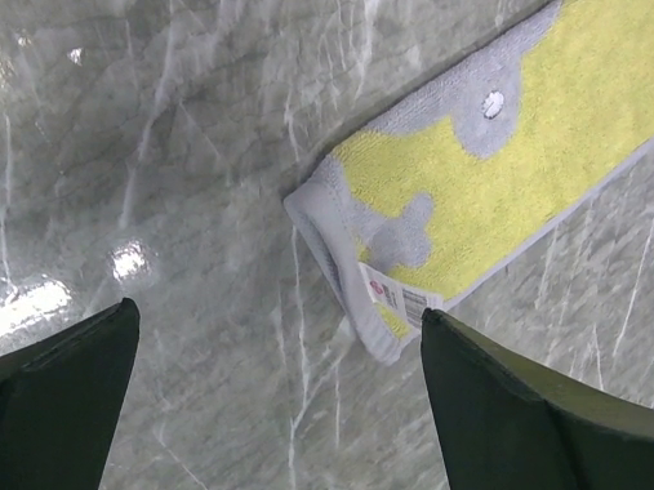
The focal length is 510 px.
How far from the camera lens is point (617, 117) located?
31.6 cm

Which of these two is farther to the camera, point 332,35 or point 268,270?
point 268,270

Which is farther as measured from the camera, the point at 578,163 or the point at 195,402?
the point at 578,163

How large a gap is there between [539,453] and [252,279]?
177 millimetres

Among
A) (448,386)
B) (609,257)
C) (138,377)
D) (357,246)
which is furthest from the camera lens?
(609,257)

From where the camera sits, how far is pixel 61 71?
0.18m

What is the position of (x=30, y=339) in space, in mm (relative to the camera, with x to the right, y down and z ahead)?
(-123, 39, 201)

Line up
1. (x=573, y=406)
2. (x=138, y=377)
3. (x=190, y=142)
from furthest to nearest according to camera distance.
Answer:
(x=138, y=377)
(x=190, y=142)
(x=573, y=406)

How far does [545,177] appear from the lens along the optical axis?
0.30 meters

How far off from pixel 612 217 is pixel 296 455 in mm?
265

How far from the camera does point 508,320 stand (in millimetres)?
339

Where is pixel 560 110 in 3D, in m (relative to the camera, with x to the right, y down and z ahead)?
(0.131, -0.075, 0.292)

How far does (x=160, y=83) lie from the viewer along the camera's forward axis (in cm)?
19.6

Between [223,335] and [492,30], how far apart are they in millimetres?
205

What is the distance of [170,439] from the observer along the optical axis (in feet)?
0.81

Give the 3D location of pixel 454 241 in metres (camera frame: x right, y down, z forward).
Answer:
(0.070, -0.002, 0.283)

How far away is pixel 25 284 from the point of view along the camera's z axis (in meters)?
0.19

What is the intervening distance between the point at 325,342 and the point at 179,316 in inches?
3.25

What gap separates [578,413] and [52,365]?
0.307 ft

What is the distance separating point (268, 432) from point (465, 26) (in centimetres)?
23.4

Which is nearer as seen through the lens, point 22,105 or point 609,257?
point 22,105

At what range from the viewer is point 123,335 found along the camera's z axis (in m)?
0.13

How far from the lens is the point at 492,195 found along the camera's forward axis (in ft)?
0.94
